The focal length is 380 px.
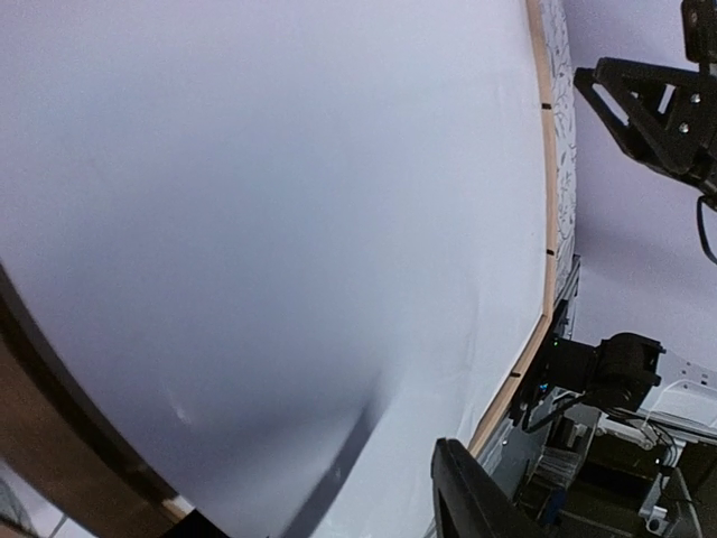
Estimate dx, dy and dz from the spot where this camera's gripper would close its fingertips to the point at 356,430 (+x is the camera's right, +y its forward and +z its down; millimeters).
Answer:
(0, 49, 15)

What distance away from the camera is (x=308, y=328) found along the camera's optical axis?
0.12 m

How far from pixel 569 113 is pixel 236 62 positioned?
44.7 cm

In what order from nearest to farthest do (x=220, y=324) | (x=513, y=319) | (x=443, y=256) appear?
1. (x=220, y=324)
2. (x=443, y=256)
3. (x=513, y=319)

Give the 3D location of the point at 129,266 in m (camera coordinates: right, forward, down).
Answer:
(-0.050, 0.075, 0.001)

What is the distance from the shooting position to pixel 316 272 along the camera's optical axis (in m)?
0.12

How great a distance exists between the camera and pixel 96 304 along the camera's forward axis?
0.07 m

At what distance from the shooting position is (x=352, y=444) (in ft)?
0.46

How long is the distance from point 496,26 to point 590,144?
0.34 m

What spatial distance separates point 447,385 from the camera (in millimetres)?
201

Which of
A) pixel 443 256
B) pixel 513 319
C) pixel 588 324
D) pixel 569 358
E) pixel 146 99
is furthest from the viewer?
pixel 588 324

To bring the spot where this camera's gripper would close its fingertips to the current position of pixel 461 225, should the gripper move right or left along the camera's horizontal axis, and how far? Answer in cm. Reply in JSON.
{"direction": "right", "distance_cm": 5.3}

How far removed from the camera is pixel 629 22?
0.34 meters

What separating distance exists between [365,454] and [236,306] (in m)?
0.09

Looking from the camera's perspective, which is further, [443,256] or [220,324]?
[443,256]

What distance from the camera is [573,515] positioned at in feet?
7.73

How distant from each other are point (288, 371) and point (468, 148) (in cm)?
14.2

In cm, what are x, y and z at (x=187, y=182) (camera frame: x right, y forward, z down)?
(-4.0, 8.3, -1.9)

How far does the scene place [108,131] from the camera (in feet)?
0.22

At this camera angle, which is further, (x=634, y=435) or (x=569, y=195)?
(x=634, y=435)

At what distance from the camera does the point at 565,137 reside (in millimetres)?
388

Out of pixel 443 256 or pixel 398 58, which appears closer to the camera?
pixel 398 58

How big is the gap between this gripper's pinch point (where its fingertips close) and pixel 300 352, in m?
0.04

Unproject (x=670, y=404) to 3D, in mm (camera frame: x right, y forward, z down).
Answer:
(349, 303, 155)

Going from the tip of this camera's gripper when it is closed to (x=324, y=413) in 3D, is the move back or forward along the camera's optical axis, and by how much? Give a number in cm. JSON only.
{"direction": "forward", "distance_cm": 3.4}

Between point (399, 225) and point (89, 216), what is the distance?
110 millimetres

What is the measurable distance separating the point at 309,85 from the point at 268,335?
75 millimetres
